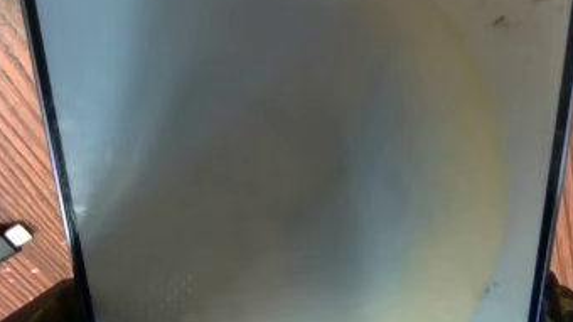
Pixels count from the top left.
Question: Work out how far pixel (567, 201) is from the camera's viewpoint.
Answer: 21.6 cm

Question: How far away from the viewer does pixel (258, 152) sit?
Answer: 7.5 cm

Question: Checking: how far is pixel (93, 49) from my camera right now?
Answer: 7.0 cm

